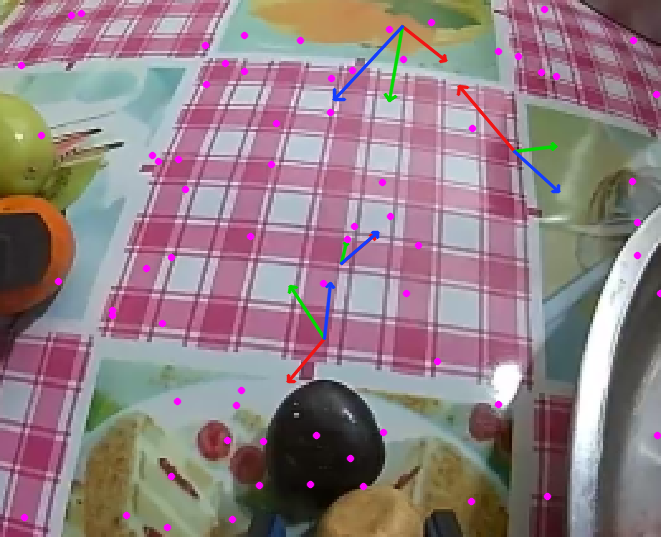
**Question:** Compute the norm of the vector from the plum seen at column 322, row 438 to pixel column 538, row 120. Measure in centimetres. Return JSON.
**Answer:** {"estimate_cm": 15.1}

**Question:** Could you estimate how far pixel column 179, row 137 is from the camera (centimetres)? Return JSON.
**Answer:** {"estimate_cm": 18.7}

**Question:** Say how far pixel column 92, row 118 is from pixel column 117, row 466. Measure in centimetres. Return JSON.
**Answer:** {"estimate_cm": 13.4}

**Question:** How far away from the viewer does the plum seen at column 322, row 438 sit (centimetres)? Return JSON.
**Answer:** {"estimate_cm": 11.4}

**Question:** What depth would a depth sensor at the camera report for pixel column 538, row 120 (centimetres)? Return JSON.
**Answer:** {"estimate_cm": 19.8}

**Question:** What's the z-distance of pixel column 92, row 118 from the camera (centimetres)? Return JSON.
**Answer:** {"estimate_cm": 19.5}

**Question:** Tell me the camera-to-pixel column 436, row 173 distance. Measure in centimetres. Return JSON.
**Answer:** {"estimate_cm": 17.9}

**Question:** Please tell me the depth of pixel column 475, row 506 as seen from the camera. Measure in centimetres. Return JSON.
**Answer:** {"estimate_cm": 12.4}

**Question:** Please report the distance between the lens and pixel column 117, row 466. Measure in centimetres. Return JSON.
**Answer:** {"estimate_cm": 12.7}

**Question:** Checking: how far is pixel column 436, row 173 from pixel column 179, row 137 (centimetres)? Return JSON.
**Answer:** {"estimate_cm": 8.9}

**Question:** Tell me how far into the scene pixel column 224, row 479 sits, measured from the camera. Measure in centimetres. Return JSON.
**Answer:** {"estimate_cm": 12.7}

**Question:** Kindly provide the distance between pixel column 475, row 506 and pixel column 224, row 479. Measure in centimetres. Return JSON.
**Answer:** {"estimate_cm": 6.4}

